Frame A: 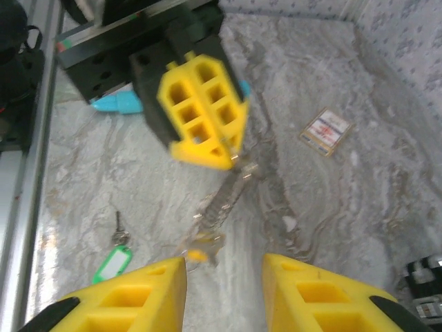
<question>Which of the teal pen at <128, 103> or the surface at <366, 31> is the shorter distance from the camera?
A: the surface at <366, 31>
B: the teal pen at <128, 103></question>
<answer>B</answer>
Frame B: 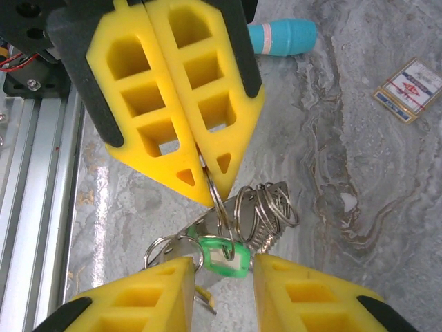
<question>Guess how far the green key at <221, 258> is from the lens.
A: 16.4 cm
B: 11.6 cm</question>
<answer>B</answer>
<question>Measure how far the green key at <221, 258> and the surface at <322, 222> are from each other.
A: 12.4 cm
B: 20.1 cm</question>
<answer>B</answer>
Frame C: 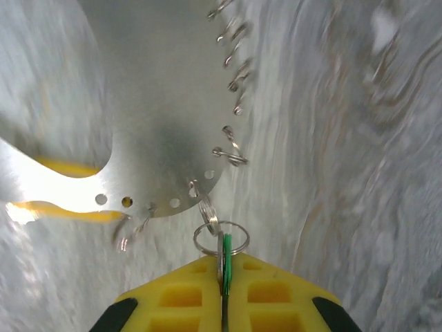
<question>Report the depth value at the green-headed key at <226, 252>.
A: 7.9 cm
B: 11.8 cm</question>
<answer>A</answer>
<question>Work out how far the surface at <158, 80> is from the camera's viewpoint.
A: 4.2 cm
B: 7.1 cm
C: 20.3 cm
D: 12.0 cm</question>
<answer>D</answer>
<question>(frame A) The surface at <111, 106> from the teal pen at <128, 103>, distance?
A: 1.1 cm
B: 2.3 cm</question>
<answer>B</answer>
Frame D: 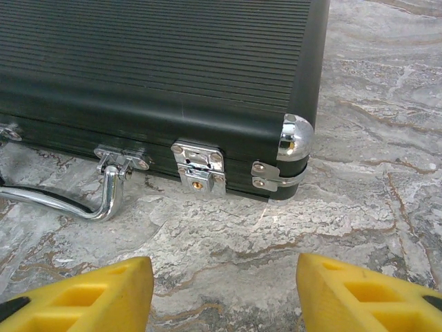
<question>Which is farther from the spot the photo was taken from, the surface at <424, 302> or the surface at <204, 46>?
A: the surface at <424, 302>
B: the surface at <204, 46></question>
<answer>B</answer>
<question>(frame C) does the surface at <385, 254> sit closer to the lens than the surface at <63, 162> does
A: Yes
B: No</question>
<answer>B</answer>
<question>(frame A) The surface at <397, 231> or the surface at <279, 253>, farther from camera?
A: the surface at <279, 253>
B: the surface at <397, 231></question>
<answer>B</answer>
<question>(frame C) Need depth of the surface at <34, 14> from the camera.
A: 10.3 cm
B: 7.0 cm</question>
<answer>A</answer>
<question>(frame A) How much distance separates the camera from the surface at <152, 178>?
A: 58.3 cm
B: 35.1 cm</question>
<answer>B</answer>
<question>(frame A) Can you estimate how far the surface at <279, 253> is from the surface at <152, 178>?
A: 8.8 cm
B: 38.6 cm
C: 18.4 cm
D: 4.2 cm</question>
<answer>C</answer>
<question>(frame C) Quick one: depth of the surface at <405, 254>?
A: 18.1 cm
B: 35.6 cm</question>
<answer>A</answer>
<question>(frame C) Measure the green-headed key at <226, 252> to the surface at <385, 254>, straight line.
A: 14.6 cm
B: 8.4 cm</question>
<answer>A</answer>
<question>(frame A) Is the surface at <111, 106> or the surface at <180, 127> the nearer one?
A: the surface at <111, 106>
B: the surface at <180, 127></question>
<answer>B</answer>
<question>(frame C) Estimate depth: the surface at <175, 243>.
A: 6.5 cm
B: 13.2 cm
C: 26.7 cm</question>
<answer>B</answer>
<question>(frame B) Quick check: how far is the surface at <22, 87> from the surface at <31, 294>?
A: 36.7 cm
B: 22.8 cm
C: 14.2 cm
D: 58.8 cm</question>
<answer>B</answer>
